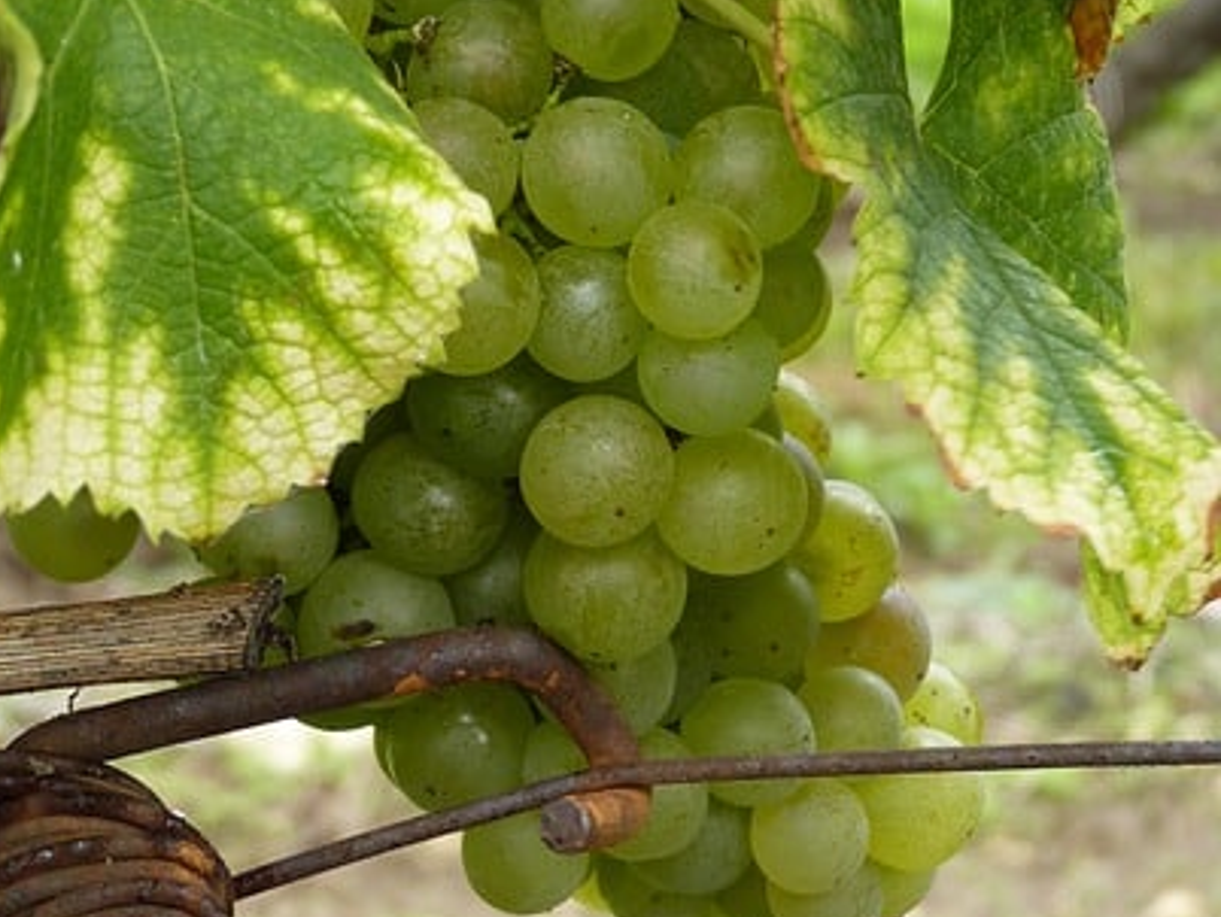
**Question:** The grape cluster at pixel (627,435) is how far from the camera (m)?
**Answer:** Somewhere near 0.380 m.

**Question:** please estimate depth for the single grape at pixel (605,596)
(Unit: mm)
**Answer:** 382 mm from the camera.

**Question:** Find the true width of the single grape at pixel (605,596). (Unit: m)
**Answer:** Something like 0.015 m.

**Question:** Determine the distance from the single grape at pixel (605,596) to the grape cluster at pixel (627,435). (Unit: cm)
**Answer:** Somewhere around 1.6 cm.

